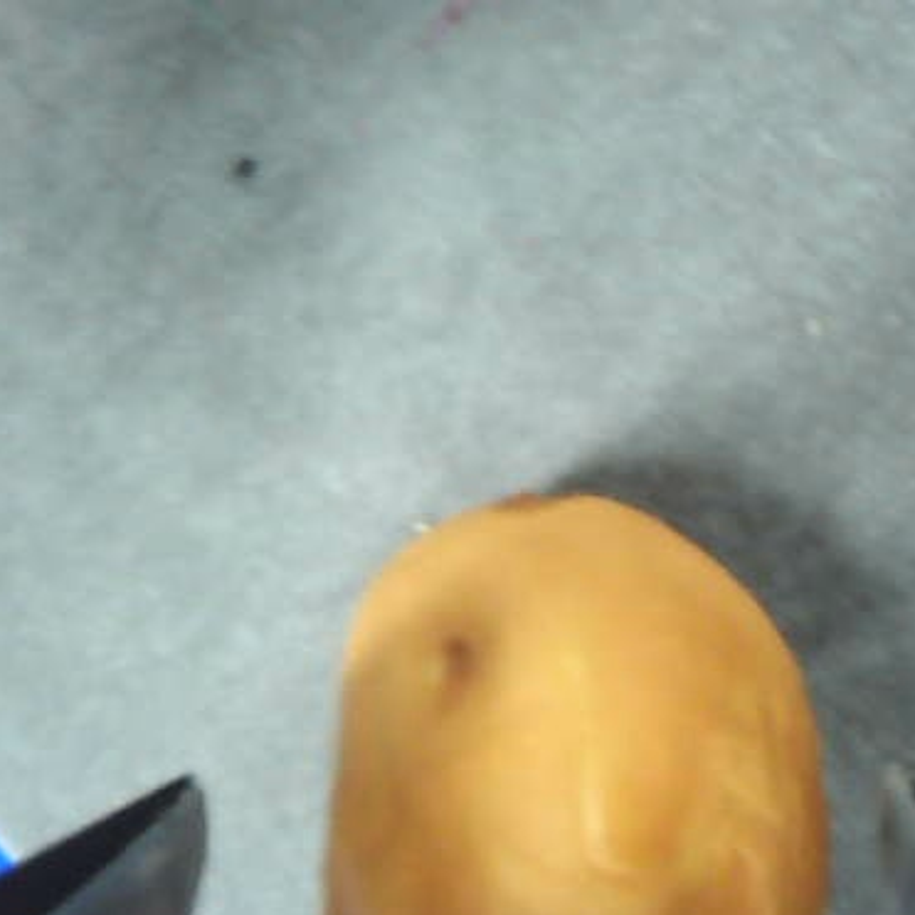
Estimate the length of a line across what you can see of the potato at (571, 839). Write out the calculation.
True size ≈ 5.2 cm
Opposite edges: (331, 839), (824, 839)
Apparent size = 824 - 331 = 493 px
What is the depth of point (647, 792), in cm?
10.3
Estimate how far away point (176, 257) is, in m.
0.159
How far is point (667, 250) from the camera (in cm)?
14.7
